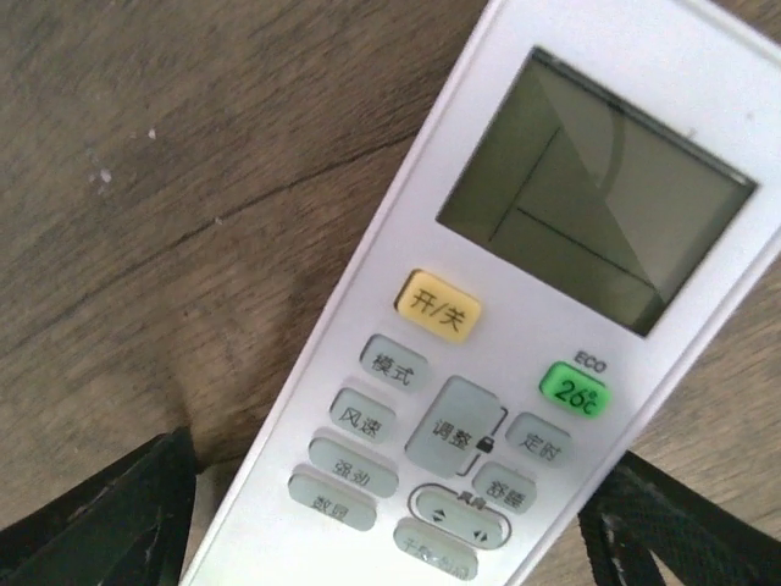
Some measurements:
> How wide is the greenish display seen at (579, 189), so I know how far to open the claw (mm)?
26 millimetres
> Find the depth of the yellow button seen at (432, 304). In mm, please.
70 millimetres
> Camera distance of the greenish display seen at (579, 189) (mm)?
66 millimetres
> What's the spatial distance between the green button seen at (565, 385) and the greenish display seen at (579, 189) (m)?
0.03 metres
